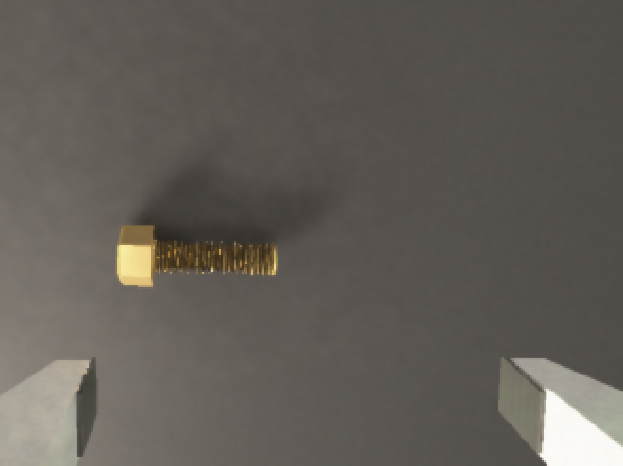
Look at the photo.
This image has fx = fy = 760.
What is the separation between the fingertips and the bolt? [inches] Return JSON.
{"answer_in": 2.1}
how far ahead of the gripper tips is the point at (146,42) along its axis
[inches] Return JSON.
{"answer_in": 2.1}
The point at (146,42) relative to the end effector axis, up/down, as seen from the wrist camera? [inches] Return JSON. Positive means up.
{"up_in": 2.4}
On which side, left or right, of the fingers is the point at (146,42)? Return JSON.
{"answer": "left"}
